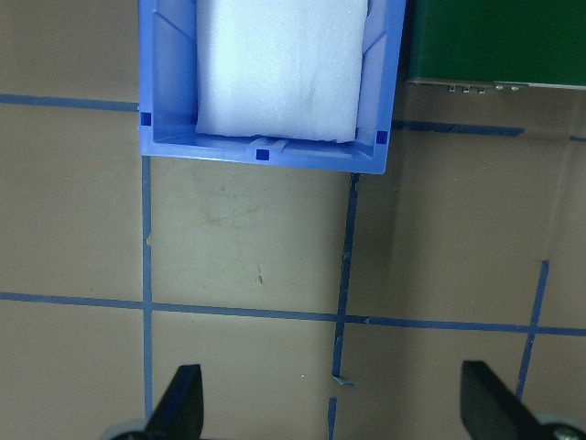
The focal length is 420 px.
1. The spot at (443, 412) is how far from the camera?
The spot at (443, 412) sits about 0.549 m away.
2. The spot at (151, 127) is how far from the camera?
The spot at (151, 127) sits about 0.331 m away.
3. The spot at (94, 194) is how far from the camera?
The spot at (94, 194) sits about 0.483 m away.
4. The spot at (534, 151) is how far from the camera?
The spot at (534, 151) sits about 0.471 m away.
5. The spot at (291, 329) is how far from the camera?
The spot at (291, 329) sits about 0.521 m away.
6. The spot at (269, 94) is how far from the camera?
The spot at (269, 94) sits about 0.434 m away.
